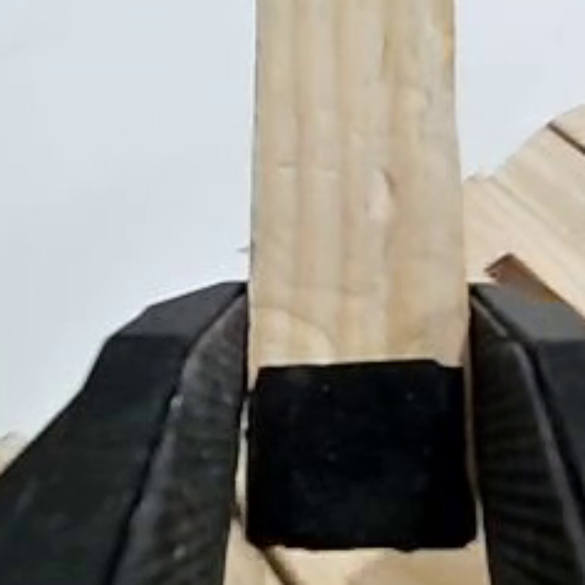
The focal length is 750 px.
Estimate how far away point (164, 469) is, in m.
0.06
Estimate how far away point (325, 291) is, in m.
0.10
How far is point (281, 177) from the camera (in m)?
0.10
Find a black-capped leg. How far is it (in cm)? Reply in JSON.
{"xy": [353, 38], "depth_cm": 10.6}
